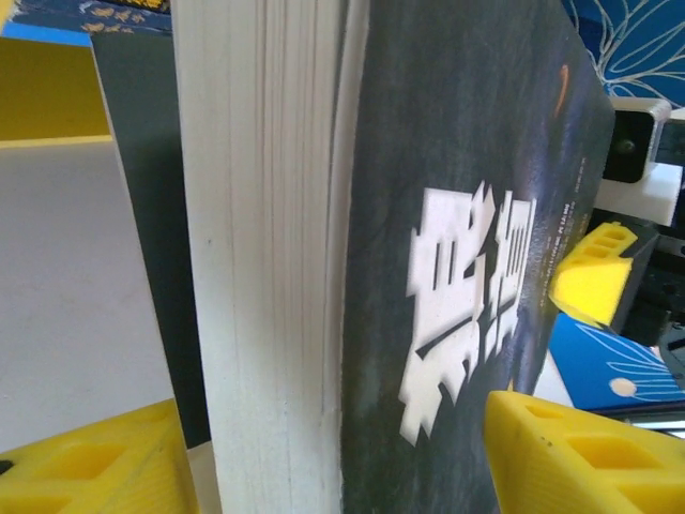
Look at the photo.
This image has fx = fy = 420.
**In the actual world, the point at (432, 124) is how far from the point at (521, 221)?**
7.0 centimetres

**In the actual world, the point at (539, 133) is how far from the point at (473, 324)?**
5.8 centimetres

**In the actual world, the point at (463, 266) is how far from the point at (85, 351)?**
31.7 centimetres

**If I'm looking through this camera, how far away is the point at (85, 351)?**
31.0 centimetres

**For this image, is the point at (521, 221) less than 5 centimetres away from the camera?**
nope

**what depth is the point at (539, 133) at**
11.8 centimetres

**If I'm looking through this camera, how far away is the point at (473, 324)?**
10.5 centimetres

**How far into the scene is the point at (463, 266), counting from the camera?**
9.1 centimetres

